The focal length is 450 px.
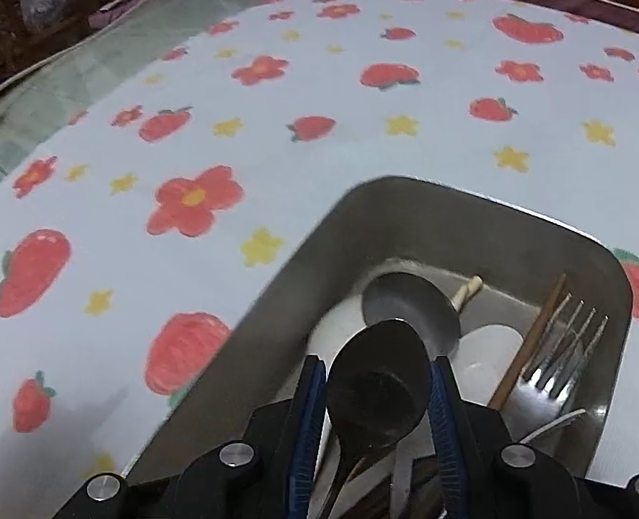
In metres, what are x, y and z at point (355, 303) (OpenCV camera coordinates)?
(0.014, 0.018, 0.177)

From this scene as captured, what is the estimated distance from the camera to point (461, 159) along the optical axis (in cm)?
26.9

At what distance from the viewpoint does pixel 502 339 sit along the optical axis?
0.166 m

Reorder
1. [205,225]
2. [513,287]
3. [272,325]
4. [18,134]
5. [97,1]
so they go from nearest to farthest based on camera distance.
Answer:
1. [272,325]
2. [513,287]
3. [205,225]
4. [18,134]
5. [97,1]

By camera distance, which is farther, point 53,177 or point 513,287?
point 53,177

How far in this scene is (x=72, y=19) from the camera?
4.493 feet

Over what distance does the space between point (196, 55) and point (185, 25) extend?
0.154 m

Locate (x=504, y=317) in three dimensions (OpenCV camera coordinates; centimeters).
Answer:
(8.4, 2.7, 18.9)

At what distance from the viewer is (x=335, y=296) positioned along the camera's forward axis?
0.674ft

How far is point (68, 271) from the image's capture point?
26.6 centimetres

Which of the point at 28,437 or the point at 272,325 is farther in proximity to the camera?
the point at 28,437

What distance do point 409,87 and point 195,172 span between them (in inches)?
7.13

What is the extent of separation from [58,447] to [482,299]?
22.7 cm

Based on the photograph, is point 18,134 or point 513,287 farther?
point 18,134

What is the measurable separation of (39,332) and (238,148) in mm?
189

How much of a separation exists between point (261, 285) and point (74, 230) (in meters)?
0.168

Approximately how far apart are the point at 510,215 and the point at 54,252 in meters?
0.294

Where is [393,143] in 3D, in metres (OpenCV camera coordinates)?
(0.049, -0.079, 0.291)

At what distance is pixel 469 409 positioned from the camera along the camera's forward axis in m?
0.094

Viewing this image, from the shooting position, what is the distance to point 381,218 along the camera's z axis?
0.198m

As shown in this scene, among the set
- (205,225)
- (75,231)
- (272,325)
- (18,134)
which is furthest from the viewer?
(18,134)

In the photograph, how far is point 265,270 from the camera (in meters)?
0.237

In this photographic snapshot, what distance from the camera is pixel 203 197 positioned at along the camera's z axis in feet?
0.941
